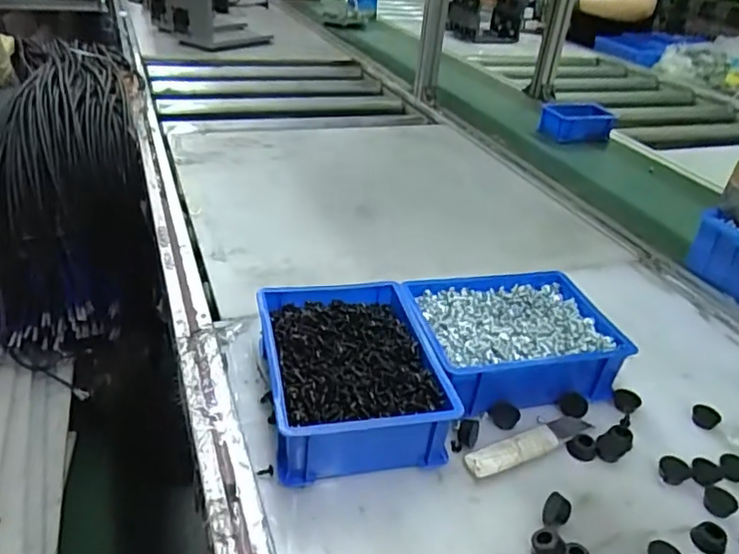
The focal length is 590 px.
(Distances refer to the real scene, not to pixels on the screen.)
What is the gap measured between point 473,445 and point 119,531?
98.2 cm

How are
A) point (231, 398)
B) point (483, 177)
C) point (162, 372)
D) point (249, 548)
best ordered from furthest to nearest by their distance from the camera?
point (162, 372) > point (483, 177) > point (231, 398) > point (249, 548)

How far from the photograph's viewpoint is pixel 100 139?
103.8cm

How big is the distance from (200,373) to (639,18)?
91.60 inches

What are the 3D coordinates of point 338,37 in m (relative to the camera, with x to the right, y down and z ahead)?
(-0.100, -0.778, 1.930)

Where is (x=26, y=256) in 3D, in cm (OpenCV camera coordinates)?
(-56.4, -3.4, 97.7)

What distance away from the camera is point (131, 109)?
1.13m

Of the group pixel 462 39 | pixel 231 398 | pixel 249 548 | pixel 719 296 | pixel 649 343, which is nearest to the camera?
pixel 249 548

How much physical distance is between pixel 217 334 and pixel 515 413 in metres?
0.31

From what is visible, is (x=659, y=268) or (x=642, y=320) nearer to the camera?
(x=642, y=320)

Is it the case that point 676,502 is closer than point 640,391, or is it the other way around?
point 676,502

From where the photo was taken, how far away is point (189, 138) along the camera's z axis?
3.642 feet

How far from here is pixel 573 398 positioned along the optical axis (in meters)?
0.56

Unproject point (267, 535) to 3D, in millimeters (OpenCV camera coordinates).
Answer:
(-74, 188, 431)

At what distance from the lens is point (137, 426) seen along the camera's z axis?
1.25 meters

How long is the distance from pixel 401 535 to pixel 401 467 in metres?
0.06

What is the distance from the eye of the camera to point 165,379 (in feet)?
4.20

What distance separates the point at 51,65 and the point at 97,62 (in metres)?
0.09

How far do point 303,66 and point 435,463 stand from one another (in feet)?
4.62

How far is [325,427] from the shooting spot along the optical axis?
439 millimetres

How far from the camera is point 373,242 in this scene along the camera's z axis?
2.912 feet

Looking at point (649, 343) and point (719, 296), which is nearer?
point (649, 343)

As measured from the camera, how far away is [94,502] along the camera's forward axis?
1.19 meters
